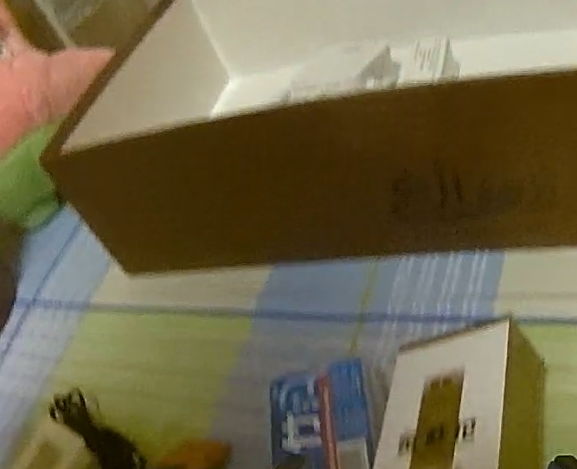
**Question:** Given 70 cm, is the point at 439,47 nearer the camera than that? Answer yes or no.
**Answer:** Yes

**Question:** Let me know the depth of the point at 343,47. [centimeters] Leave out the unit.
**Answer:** 50.5

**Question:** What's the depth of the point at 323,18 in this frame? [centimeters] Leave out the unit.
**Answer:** 53.6

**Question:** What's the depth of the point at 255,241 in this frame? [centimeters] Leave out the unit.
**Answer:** 40.0

